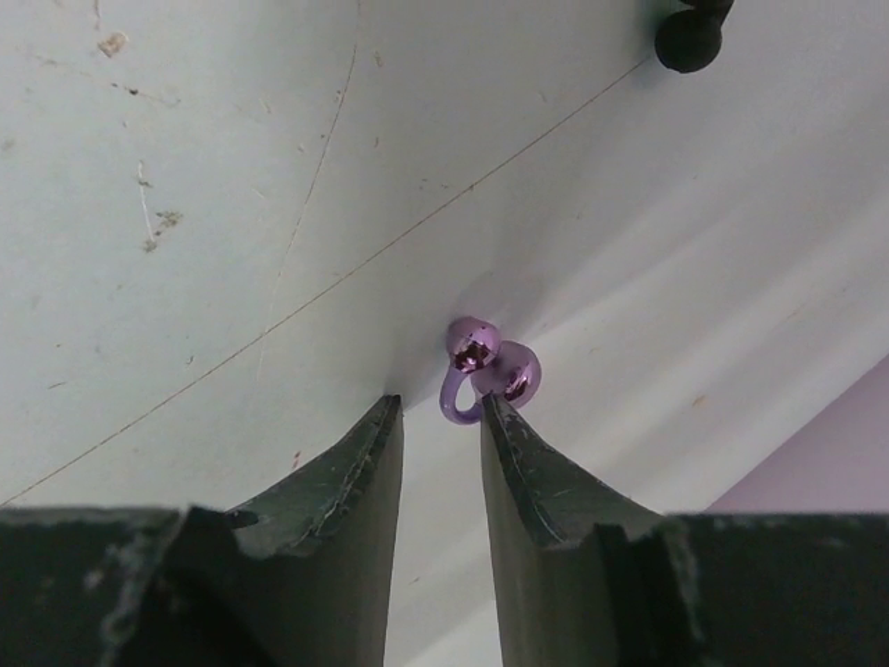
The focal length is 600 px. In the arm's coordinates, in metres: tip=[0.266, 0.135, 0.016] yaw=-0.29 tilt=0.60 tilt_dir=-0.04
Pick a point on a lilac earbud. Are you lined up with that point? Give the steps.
Lilac earbud: pixel (491, 360)
Going straight down, the gripper lands at: (423, 386)
Gap right in the picture ≈ 0.017 m
Gap up in the picture ≈ 0.005 m
Picture right, in the arm's axes = (cos(yaw), sin(yaw)) = (cos(-0.29), sin(-0.29)) = (0.958, -0.286)
Picture up, in the arm's axes = (-sin(yaw), cos(yaw)) = (0.286, 0.958)
Move = gap right × picture right + gap up × picture up = 0.017 × (0.958, -0.286) + 0.005 × (0.286, 0.958) = (0.018, 0.000) m
Target = tip + move = (0.266, 0.135) + (0.018, 0.000) = (0.284, 0.135) m
Distance to move = √(0.018² + 0.000²) = 0.018 m
Lined up (within 0.02 m)? 0.018 < 0.02, so yes
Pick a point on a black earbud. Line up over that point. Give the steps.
Black earbud: pixel (688, 42)
Going straight down, the gripper lands at: (423, 386)
Gap right in the picture ≈ 0.055 m
Gap up in the picture ≈ 0.078 m
Picture right, in the arm's axes = (cos(yaw), sin(yaw)) = (cos(-0.29), sin(-0.29)) = (0.958, -0.286)
Picture up, in the arm's axes = (-sin(yaw), cos(yaw)) = (0.286, 0.958)
Move = gap right × picture right + gap up × picture up = 0.055 × (0.958, -0.286) + 0.078 × (0.286, 0.958) = (0.075, 0.059) m
Target = tip + move = (0.266, 0.135) + (0.075, 0.059) = (0.341, 0.194) m
Distance to move = √(0.075² + 0.059²) = 0.095 m
Lined up already (within 0.02 m)? 0.095 ≥ 0.02, so no
